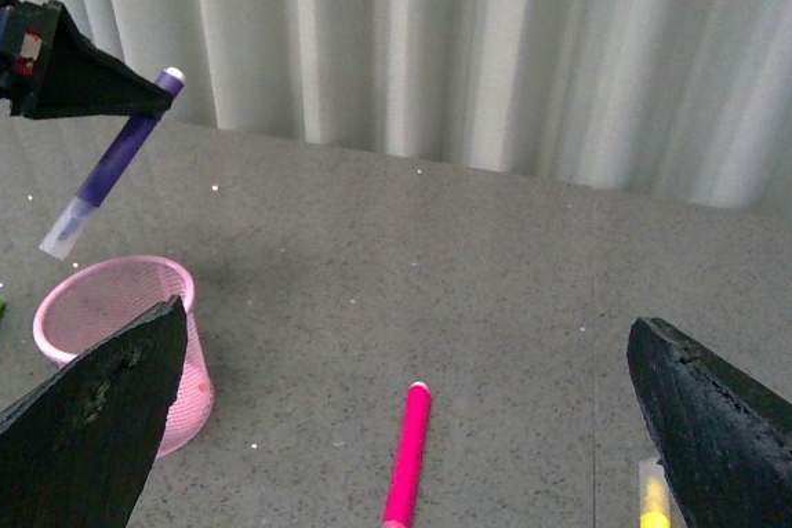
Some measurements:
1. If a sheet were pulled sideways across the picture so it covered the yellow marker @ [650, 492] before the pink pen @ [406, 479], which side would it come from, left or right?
Right
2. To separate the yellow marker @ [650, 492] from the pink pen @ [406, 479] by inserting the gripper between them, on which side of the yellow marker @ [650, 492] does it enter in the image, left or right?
Left
